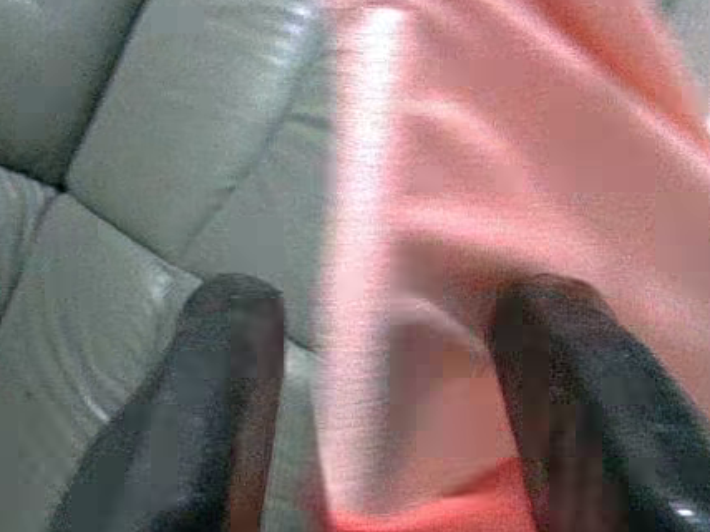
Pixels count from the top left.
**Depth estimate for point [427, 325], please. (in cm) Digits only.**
9.3

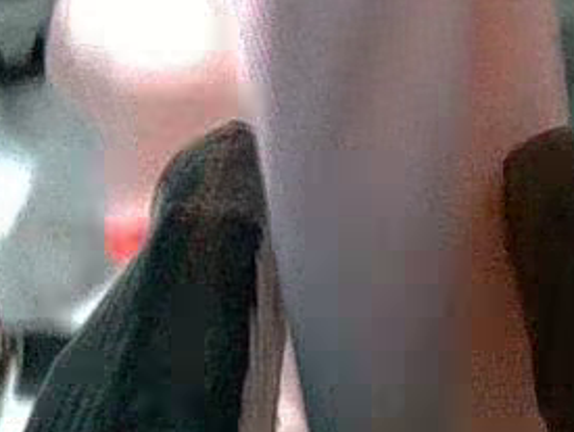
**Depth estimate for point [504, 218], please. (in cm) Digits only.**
8.8

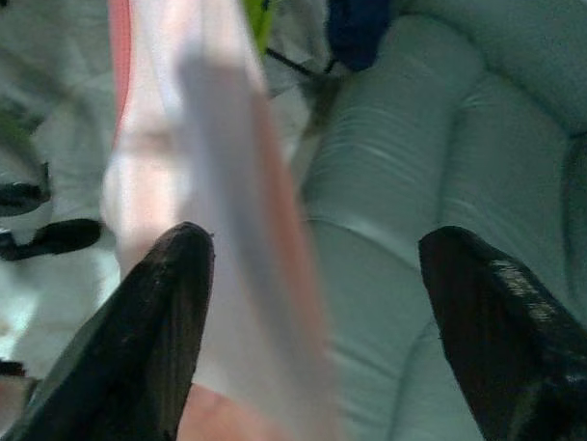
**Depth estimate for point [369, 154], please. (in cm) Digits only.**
60.7

